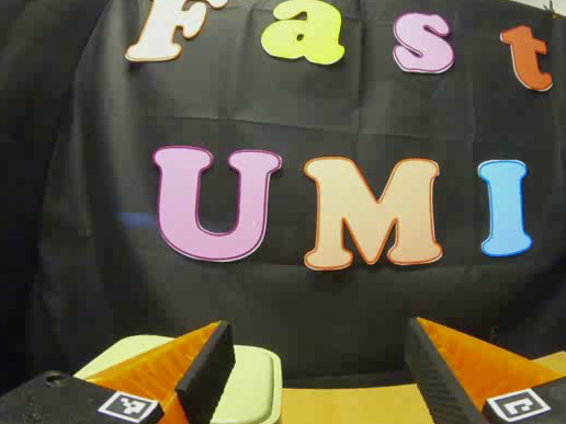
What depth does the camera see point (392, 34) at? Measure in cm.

Approx. 68.0 centimetres.

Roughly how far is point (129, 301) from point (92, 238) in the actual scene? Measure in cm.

Approx. 19.3 centimetres.

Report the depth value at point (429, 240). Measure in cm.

Approx. 68.8 centimetres.

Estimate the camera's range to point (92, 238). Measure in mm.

Approx. 761 millimetres.

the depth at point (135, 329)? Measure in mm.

Approx. 784 millimetres.

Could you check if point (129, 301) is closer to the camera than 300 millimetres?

No.

